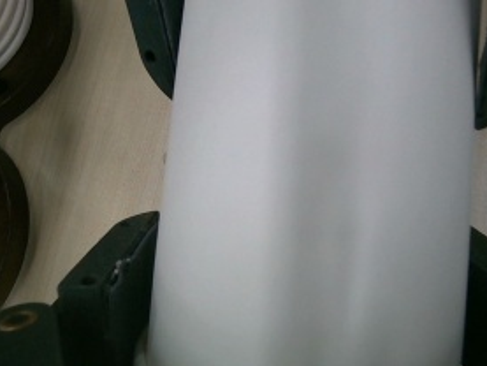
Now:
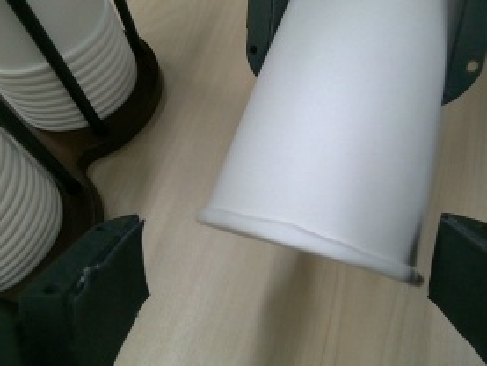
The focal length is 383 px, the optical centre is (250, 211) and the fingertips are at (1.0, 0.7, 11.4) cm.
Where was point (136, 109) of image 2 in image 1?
[40, 51]
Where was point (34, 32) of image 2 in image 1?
out of view
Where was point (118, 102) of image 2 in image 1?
[13, 47]
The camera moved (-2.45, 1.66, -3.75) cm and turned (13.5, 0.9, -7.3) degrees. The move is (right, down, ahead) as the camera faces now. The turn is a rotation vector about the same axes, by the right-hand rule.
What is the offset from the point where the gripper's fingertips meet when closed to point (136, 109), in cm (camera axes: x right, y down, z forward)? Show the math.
In image 1: (40, 51)
Lens distortion: small
Corrected for the turn = (40, 51) rotated by (-13.5, -0.9, 7.3) degrees = (63, 125)
Parallax in x = 63 - 136 = -73 px
Pixels from centre = 63 - 250 = -187 px
Depth = (focal length × move right - pixels from centre × move ahead) / parallax = (383 × (-2.45) - (-187) × (-3.75)) / (-73) = (-938.35 - 701.25) / (-73) = -1639.6 / (-73) = 22.5 cm
Right of the camera = (x - centre x) × depth / focal length = (136 - 250) × 22.5 / 383 = -6.7 cm
Down from the camera = (y - centre y) × depth / focal length = (109 - 211) × 22.5 / 383 = -6.0 cm
From the fingertips = (right, down, depth) - fingertips = (-6.7, -6.0, 22.5) - (1.0, 0.7, 11.4) = (-7.7, -6.7, 11.1) cm
Between the fingers? no
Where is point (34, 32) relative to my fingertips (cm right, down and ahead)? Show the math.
In image 1: out of view, so can't triangulate
Depth ≈ 15.5 cm
Right of the camera = (x - centre x) × depth / focal length = (34 - 250) × 15.5 / 383 = -8.7 cm
Down from the camera = (y - centre y) × depth / focal length = (32 - 211) × 15.5 / 383 = -7.2 cm
From the fingertips = (right, down, depth) - fingertips = (-8.7, -7.2, 15.5) - (1.0, 0.7, 11.4) = (-9.7, -7.9, 4.1) cm
Between the fingers? no
